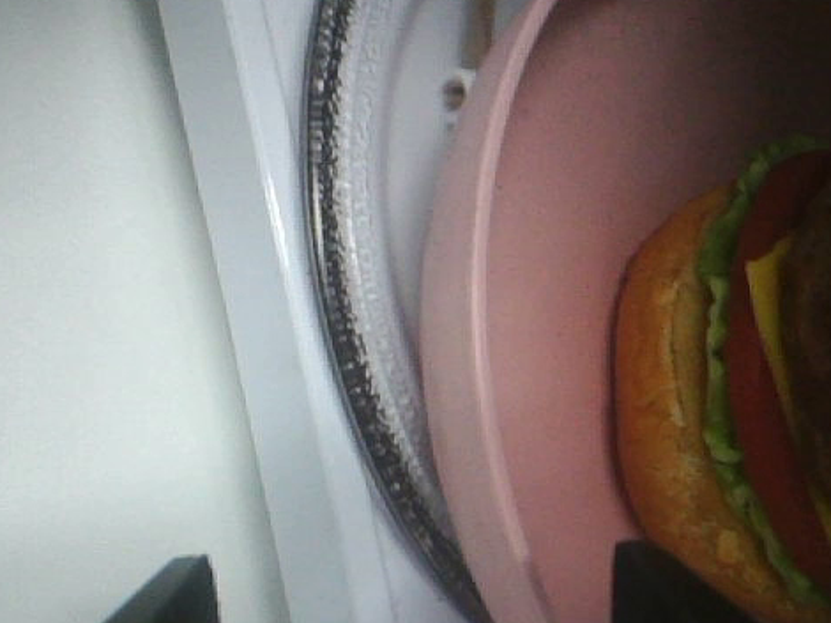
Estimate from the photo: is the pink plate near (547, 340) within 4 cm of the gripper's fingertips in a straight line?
No

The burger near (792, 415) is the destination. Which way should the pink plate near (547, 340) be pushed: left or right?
Right

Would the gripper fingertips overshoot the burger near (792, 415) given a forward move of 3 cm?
No

